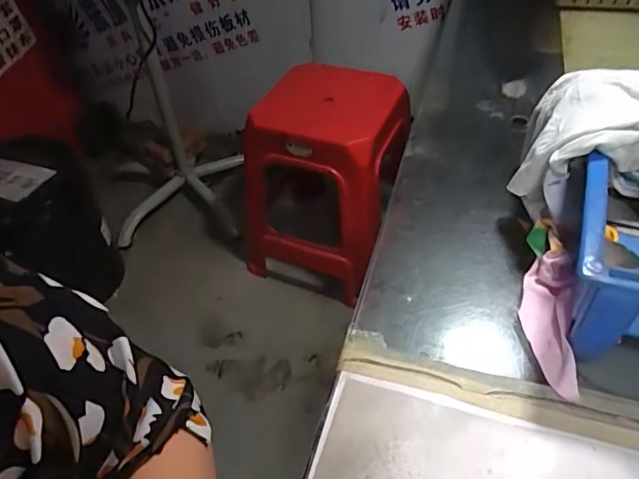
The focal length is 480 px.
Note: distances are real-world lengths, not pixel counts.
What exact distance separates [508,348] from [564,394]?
43 millimetres

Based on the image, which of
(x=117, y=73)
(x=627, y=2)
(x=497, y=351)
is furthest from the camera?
(x=117, y=73)

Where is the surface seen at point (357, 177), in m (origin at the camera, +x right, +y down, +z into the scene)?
(0.086, -0.140, 1.087)

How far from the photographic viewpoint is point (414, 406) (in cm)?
30.6

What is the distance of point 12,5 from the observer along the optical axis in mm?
1583

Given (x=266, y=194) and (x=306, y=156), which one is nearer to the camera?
(x=306, y=156)

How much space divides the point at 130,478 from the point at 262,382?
0.95 m

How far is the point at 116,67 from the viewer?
2047 millimetres

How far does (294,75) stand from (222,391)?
2.655ft

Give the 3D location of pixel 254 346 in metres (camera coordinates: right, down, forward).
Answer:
(-0.169, 0.276, 1.249)

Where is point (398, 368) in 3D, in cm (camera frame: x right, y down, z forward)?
(5.4, 8.7, 32.7)

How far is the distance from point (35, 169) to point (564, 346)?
1264 millimetres

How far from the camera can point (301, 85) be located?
3.928ft

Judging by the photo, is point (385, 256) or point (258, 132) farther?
point (258, 132)

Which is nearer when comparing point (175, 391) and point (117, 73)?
point (175, 391)

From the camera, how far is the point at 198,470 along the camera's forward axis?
0.28m

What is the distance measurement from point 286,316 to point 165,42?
120.4 cm

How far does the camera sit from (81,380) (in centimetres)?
21.7

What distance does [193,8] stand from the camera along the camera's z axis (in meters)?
1.64

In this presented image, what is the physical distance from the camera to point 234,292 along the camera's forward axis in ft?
4.52

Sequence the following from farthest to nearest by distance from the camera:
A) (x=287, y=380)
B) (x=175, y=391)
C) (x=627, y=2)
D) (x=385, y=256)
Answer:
(x=287, y=380), (x=627, y=2), (x=385, y=256), (x=175, y=391)

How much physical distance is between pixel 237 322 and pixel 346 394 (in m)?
1.04

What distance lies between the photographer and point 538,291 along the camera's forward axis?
35.7 centimetres
